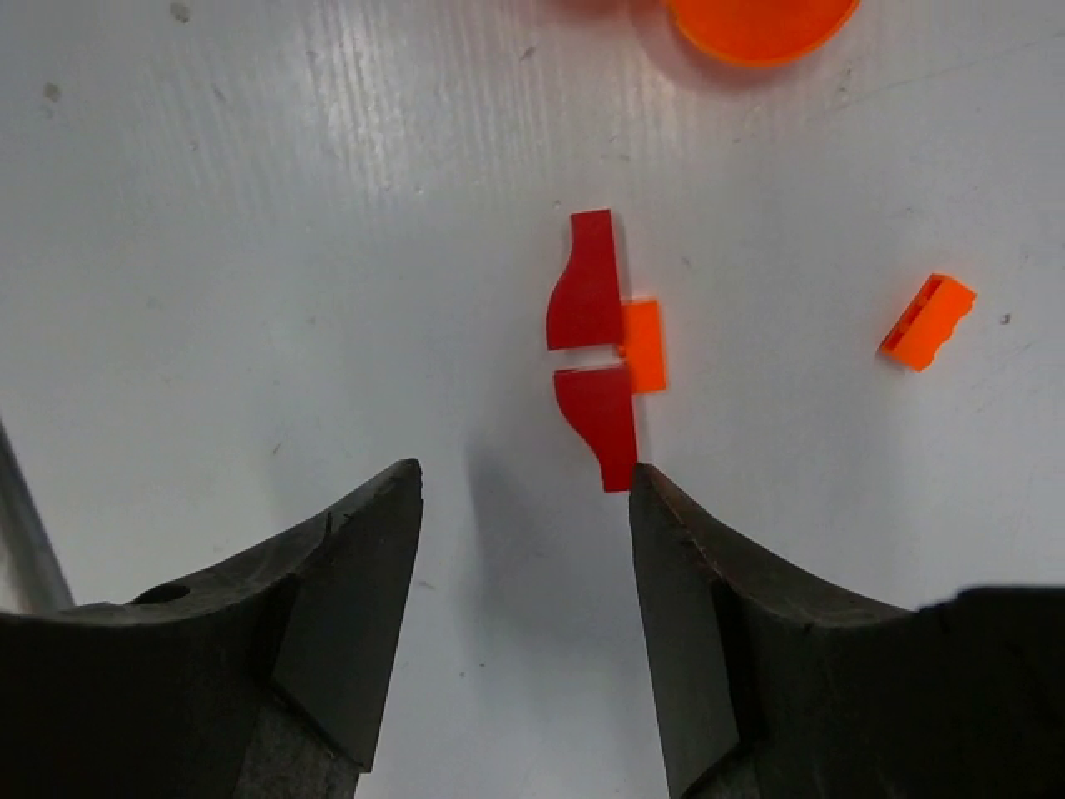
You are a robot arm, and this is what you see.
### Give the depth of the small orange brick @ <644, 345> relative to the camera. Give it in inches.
6.7

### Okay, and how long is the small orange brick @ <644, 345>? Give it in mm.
24

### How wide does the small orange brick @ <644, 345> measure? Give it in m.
0.011

